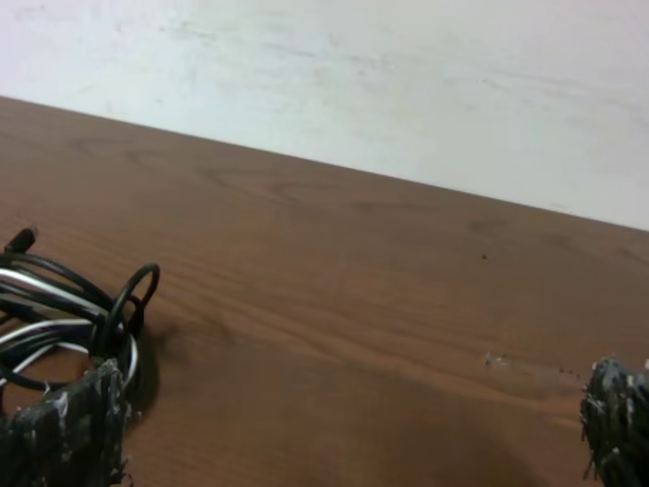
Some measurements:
The image puts point (154, 335) at a depth of 0.334 m.
The camera's distance to point (6, 14) is greater than its distance to point (185, 409) by 0.395 m.
Going straight from point (6, 14) to point (185, 409) covers 0.694 m.
From the viewpoint of this photo, point (282, 467) is 0.256 m away.
Of point (177, 343) and point (4, 161), the camera is farther from point (4, 161).
The estimated depth of point (320, 144) from the camera is 0.626 m.
